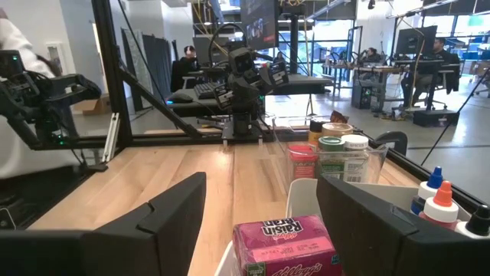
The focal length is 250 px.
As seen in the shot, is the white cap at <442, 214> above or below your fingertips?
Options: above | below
below
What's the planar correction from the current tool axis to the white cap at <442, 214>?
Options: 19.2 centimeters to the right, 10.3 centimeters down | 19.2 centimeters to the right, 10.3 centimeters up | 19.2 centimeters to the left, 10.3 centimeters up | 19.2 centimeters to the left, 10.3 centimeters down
19.2 centimeters to the right, 10.3 centimeters down
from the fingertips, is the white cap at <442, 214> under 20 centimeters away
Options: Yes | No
No
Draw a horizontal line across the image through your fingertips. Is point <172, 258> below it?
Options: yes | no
yes
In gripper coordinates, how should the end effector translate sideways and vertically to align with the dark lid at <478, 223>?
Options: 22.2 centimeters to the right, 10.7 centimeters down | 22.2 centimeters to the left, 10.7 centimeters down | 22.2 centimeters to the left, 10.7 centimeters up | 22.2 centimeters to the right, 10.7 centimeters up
22.2 centimeters to the right, 10.7 centimeters down
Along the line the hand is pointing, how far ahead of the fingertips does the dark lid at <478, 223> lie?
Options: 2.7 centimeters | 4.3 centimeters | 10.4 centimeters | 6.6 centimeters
10.4 centimeters
